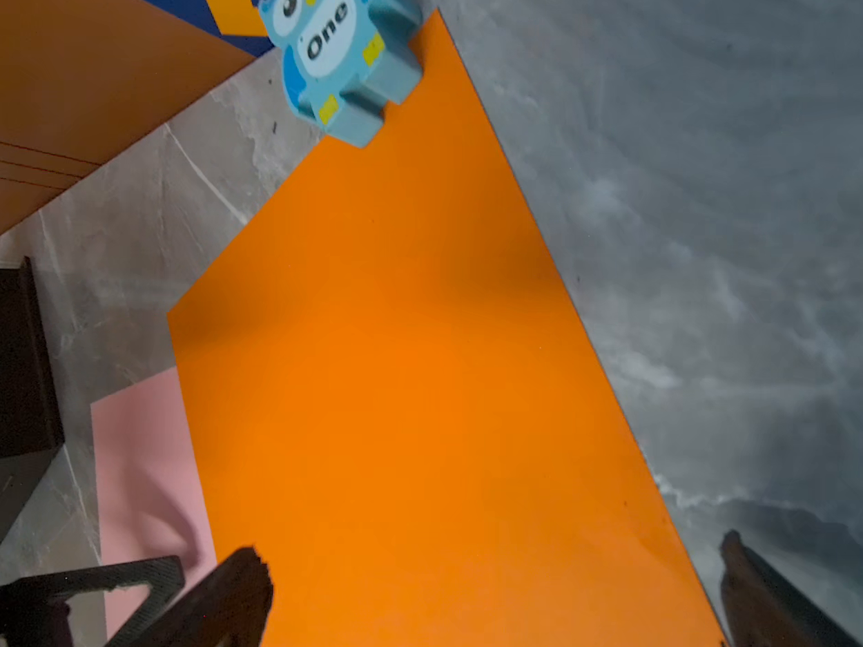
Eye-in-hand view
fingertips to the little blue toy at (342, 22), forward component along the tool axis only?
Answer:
Approx. 0.118 metres
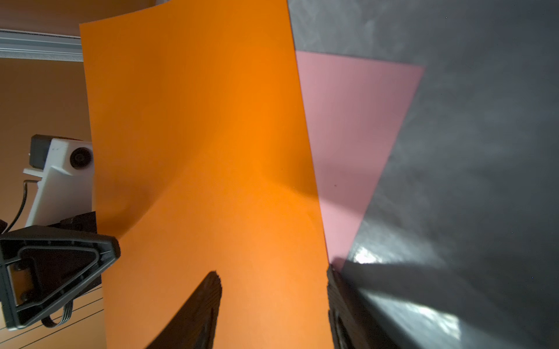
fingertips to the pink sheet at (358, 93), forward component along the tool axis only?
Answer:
Approx. 0.011 metres
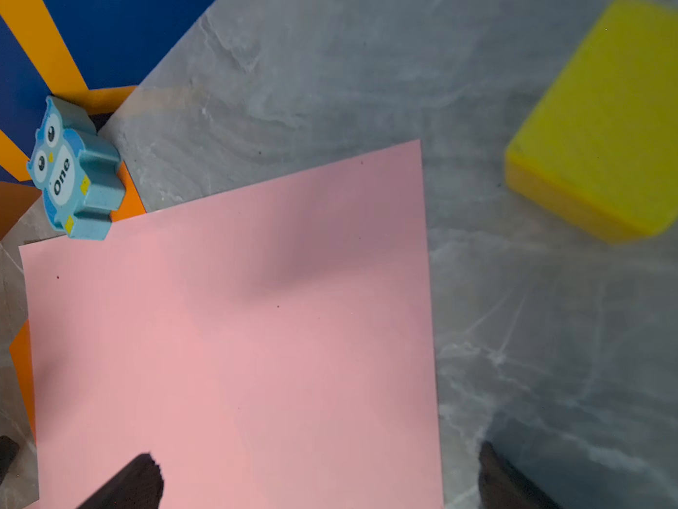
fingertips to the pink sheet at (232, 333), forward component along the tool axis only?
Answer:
Approx. 0.061 metres
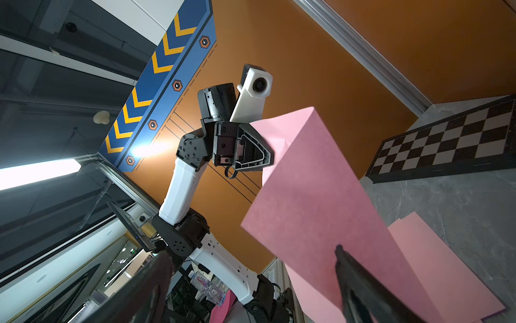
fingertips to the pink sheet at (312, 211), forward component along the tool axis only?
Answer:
Approx. 0.010 metres
